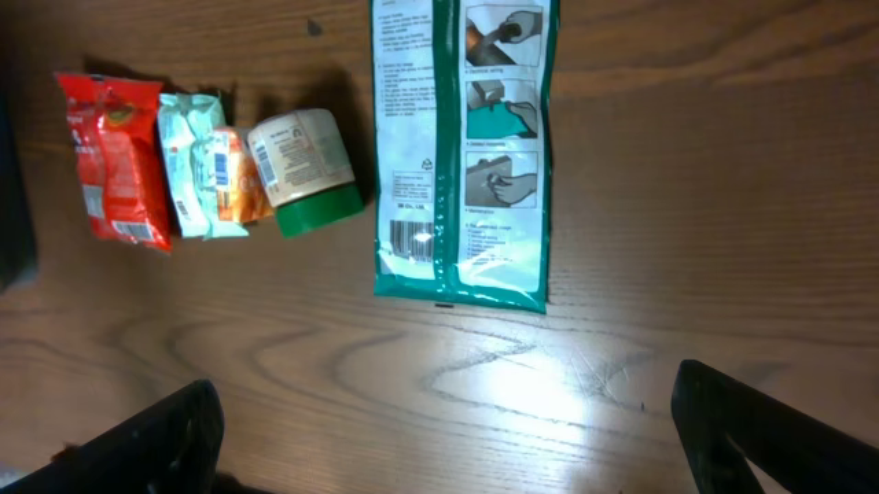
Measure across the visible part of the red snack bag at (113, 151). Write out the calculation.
Real span ≈ 15.2 cm
Opposite edges: (109, 78), (118, 238)
Apparent span = √((118 - 109)² + (238 - 78)²) = 160 px
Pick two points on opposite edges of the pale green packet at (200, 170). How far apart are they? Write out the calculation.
Real span ≈ 12.6 cm
Opposite edges: (185, 95), (214, 236)
Apparent span = √((214 - 185)² + (236 - 95)²) = 144 px
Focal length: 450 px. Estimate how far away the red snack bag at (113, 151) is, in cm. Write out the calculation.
Depth = focal length × real span / apparent span = 450 × 15.2 / 160 = 42.8 cm
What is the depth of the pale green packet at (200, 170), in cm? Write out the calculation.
Depth = focal length × real span / apparent span = 450 × 12.6 / 144 = 39.4 cm
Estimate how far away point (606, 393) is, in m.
0.336
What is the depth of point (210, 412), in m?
0.093
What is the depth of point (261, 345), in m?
0.444
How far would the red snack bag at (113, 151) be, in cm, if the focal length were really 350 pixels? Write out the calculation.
Depth = focal length × real span / apparent span = 350 × 15.2 / 160 = 33.2 cm
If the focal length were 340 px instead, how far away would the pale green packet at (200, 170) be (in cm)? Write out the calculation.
Depth = focal length × real span / apparent span = 340 × 12.6 / 144 = 29.8 cm
